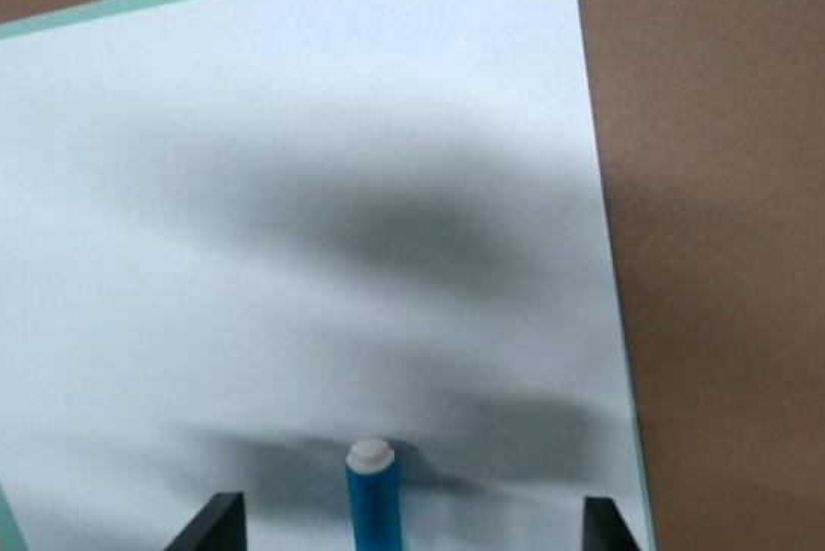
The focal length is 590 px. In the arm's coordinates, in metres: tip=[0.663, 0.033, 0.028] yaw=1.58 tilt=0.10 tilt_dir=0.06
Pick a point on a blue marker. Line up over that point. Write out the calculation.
Blue marker: pixel (372, 466)
Going straight down, the gripper lands at: (424, 462)
Offset right in the image ≈ -0.015 m
Offset up in the image ≈ 0.004 m
Image right, in the arm's axes = (cos(yaw), sin(yaw)) = (cos(1.58), sin(1.58)) = (-0.009, 1.000)
Image up, in the arm's axes = (-sin(yaw), cos(yaw)) = (-1.000, -0.009)
Move = offset right × image right + offset up × image up = -0.015 × (-0.009, 1.000) + 0.004 × (-1.000, -0.009) = (-0.004, -0.015) m
Goal = tip + move = (0.663, 0.033) + (-0.004, -0.015) = (0.659, 0.018) m
Length of the move = √((-0.004)² + (-0.015)²) = 0.016 m
Lined up before moving (within 0.02 m)? 0.016 < 0.02, so yes
